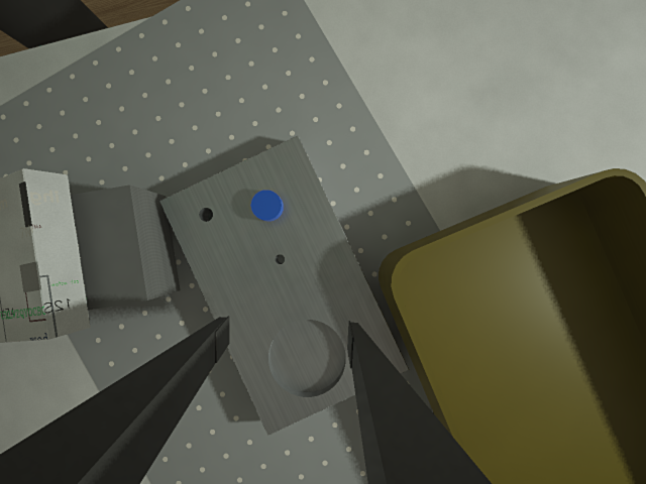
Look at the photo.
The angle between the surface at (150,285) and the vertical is 1°.
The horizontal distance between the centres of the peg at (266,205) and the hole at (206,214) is 0.043 metres.
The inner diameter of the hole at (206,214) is 0.010 metres.
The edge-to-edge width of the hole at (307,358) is 0.052 metres.
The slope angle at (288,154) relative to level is 0°.
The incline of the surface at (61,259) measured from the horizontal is 70°.
